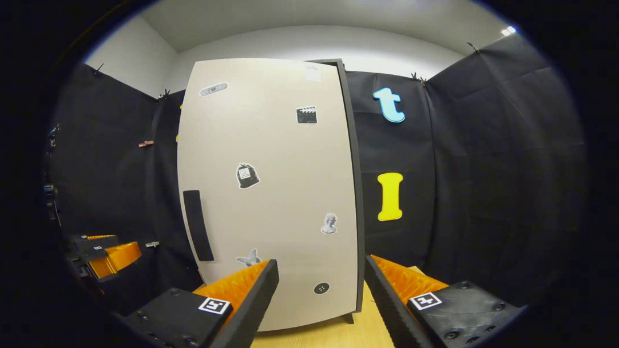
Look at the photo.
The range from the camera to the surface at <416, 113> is 1007 mm.
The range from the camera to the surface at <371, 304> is 552 mm.
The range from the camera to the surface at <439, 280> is 819 mm.
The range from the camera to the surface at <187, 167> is 263 mm.
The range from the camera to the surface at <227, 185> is 290 mm.
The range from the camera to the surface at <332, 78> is 395 mm.
